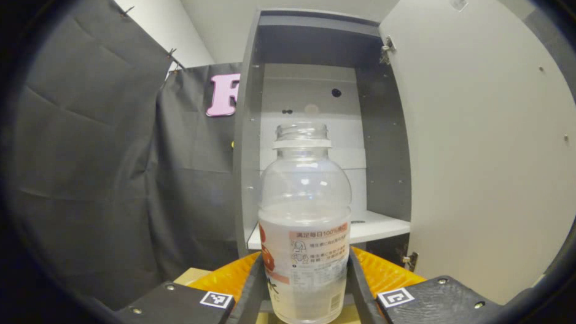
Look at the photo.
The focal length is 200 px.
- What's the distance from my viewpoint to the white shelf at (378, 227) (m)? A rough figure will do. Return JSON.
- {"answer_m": 0.41}
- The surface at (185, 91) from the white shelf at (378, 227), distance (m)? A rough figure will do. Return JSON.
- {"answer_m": 1.40}
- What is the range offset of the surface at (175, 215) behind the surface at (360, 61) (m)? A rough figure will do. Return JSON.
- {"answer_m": 0.27}
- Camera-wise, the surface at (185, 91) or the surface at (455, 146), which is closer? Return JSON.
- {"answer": "surface at (455, 146)"}
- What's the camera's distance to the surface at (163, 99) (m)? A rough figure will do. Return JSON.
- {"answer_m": 1.06}
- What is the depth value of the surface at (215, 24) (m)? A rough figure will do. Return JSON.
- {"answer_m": 1.99}
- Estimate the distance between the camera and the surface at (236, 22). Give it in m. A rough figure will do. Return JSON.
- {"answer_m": 2.00}
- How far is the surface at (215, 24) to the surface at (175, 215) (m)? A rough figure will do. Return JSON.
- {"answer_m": 2.76}
